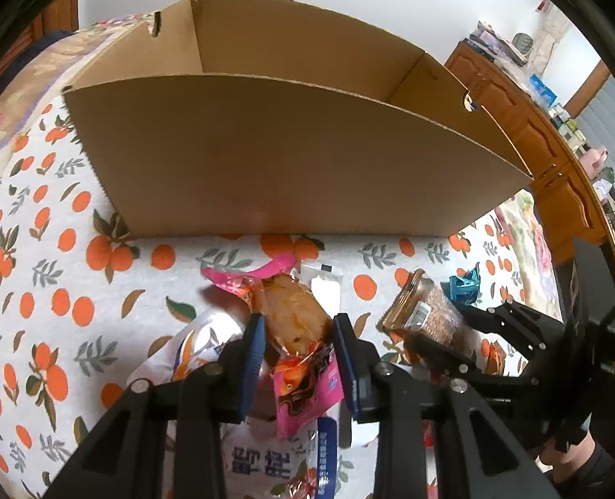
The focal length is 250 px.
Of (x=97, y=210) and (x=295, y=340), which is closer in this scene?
(x=295, y=340)

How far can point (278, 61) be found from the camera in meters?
0.24

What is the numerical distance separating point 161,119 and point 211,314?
0.12 meters

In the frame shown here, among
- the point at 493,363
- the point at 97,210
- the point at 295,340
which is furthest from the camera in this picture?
the point at 493,363

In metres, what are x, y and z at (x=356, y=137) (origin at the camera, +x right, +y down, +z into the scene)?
(0.021, -0.048, 0.097)

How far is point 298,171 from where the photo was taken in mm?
115

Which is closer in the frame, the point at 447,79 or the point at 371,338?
the point at 371,338

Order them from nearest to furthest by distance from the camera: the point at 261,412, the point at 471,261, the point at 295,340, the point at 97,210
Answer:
the point at 295,340
the point at 261,412
the point at 97,210
the point at 471,261

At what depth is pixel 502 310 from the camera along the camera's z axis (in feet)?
0.54

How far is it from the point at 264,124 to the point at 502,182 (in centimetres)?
17.4

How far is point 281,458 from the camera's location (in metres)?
0.10

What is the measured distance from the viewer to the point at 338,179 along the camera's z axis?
0.13 metres

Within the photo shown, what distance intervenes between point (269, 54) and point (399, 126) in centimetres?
24.4

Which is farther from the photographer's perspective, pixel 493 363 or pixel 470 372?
pixel 493 363

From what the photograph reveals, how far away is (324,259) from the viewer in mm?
188

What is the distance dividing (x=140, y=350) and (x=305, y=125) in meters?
0.15

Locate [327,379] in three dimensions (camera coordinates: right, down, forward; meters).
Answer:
(0.010, 0.062, 0.107)

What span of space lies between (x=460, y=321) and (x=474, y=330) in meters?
0.03

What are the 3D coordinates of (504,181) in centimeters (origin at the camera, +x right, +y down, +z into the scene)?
(15.1, -5.3, 14.1)

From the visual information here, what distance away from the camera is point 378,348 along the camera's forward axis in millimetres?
170

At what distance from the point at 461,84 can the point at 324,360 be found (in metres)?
0.31

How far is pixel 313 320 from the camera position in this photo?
109mm

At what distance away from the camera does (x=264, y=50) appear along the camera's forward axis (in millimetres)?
223
